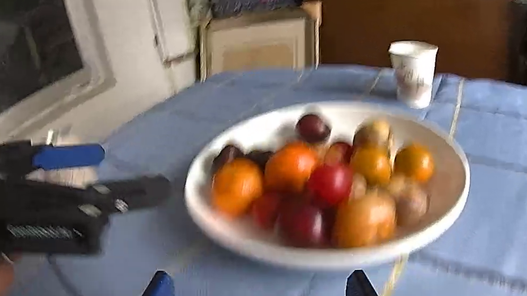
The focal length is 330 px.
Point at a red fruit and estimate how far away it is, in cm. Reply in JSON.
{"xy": [331, 182], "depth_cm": 21.4}
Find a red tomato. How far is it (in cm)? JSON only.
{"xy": [266, 206], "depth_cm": 25.0}
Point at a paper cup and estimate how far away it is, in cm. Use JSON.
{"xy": [413, 60], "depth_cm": 39.8}
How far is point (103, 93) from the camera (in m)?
1.298
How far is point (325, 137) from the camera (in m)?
0.356
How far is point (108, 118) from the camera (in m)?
1.351
